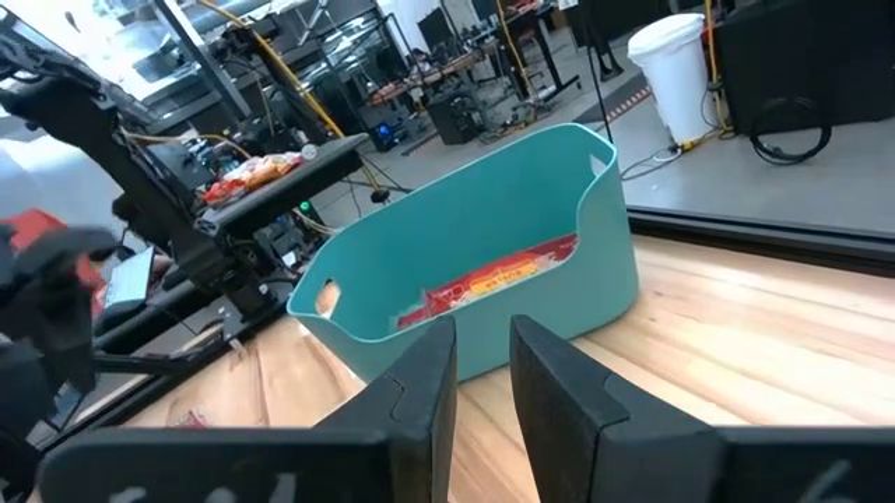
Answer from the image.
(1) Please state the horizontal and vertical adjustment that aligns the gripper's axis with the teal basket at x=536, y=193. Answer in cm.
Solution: right: 8.2cm, down: 5.1cm
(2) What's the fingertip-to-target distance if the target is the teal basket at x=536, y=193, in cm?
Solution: ~37.3cm
